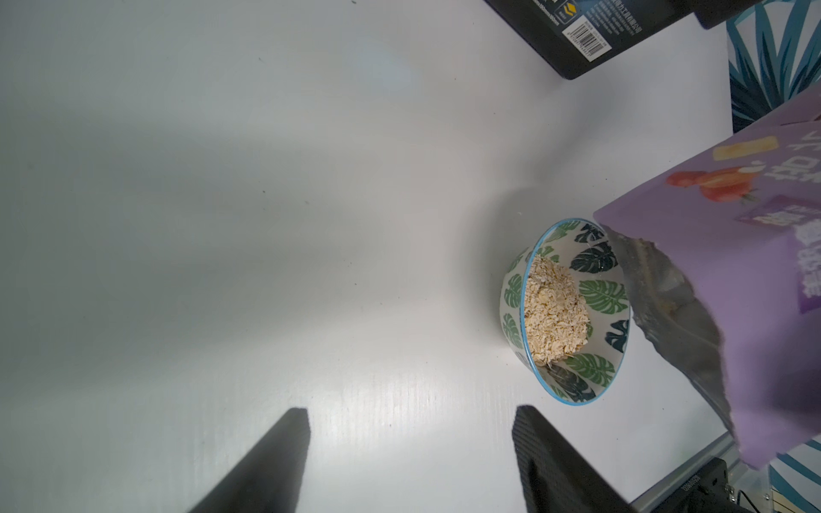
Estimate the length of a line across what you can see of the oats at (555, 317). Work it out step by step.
Real size: about 8.0 cm
Endpoints: (544, 257), (564, 359)
Apparent size = sqrt((564 - 544)^2 + (359 - 257)^2) = 104 px
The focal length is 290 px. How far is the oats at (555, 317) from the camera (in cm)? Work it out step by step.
Depth = focal length * real size / apparent size = 290 * 8.0 / 104 = 22.3 cm
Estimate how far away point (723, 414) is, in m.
0.136
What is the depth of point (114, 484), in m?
0.128
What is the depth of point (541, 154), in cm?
27.2
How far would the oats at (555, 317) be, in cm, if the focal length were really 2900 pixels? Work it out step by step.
Depth = focal length * real size / apparent size = 2900 * 8.0 / 104 = 223.1 cm
